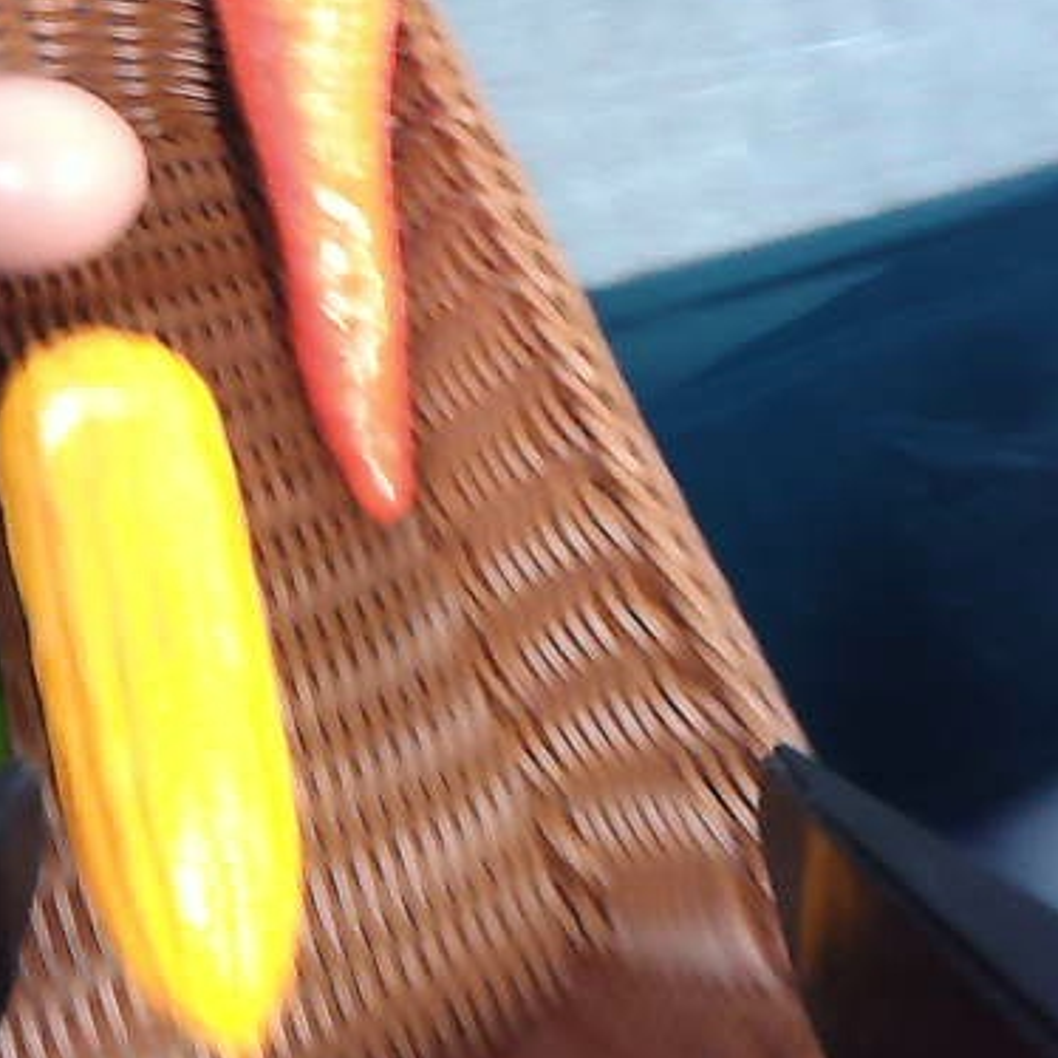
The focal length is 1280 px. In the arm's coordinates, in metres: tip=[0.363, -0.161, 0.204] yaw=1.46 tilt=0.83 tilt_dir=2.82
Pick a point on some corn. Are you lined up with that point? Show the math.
Corn: pixel (151, 663)
Going straight down, the gripper lands at: (258, 937)
Error right in the image ≈ -0.023 m
Error up in the image ≈ 0.047 m
Image right, in the arm's axes = (cos(yaw), sin(yaw)) = (cos(1.46), sin(1.46)) = (0.111, 0.994)
Image up, in the arm's axes = (-sin(yaw), cos(yaw)) = (-0.994, 0.111)
Move = error right * image right + error up * image up = -0.023 * (0.111, 0.994) + 0.047 * (-0.994, 0.111) = (-0.049, -0.018) m
Goal = tip + move = (0.363, -0.161) + (-0.049, -0.018) = (0.314, -0.179) m
Length of the move = sqrt((-0.049)^2 + (-0.018)^2) = 0.052 m
Lined up (within 0.02 m)? 0.052 >= 0.02, so no
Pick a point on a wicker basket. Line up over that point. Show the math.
Wicker basket: pixel (584, 652)
Going straight down, the gripper lands at: (258, 937)
Error right in the image ≈ 0.071 m
Error up in the image ≈ 0.062 m
Image right, in the arm's axes = (cos(yaw), sin(yaw)) = (cos(1.46), sin(1.46)) = (0.111, 0.994)
Image up, in the arm's axes = (-sin(yaw), cos(yaw)) = (-0.994, 0.111)
Move = error right * image right + error up * image up = 0.071 * (0.111, 0.994) + 0.062 * (-0.994, 0.111) = (-0.054, 0.077) m
Goal = tip + move = (0.363, -0.161) + (-0.054, 0.077) = (0.309, -0.084) m
Length of the move = sqrt((-0.054)^2 + 0.077^2) = 0.094 m
Already lined up (within 0.02 m)? 0.094 >= 0.02, so no
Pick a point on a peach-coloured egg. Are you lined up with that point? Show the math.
Peach-coloured egg: pixel (9, 171)
Going straight down, the gripper lands at: (258, 937)
Error right in the image ≈ -0.063 m
Error up in the image ≈ 0.155 m
Image right, in the arm's axes = (cos(yaw), sin(yaw)) = (cos(1.46), sin(1.46)) = (0.111, 0.994)
Image up, in the arm's axes = (-sin(yaw), cos(yaw)) = (-0.994, 0.111)
Move = error right * image right + error up * image up = -0.063 * (0.111, 0.994) + 0.155 * (-0.994, 0.111) = (-0.161, -0.045) m
Goal = tip + move = (0.363, -0.161) + (-0.161, -0.045) = (0.202, -0.206) m
Length of the move = sqrt((-0.161)^2 + (-0.045)^2) = 0.167 m
Lined up (within 0.02 m)? 0.167 >= 0.02, so no
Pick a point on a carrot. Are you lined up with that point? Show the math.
Carrot: pixel (321, 140)
Going straight down, the gripper lands at: (258, 937)
Error right in the image ≈ 0.004 m
Error up in the image ≈ 0.166 m
Image right, in the arm's axes = (cos(yaw), sin(yaw)) = (cos(1.46), sin(1.46)) = (0.111, 0.994)
Image up, in the arm's axes = (-sin(yaw), cos(yaw)) = (-0.994, 0.111)
Move = error right * image right + error up * image up = 0.004 * (0.111, 0.994) + 0.166 * (-0.994, 0.111) = (-0.165, 0.022) m
Goal = tip + move = (0.363, -0.161) + (-0.165, 0.022) = (0.198, -0.139) m
Length of the move = sqrt((-0.165)^2 + 0.022^2) = 0.166 m
Lined up (within 0.02 m)? 0.166 >= 0.02, so no
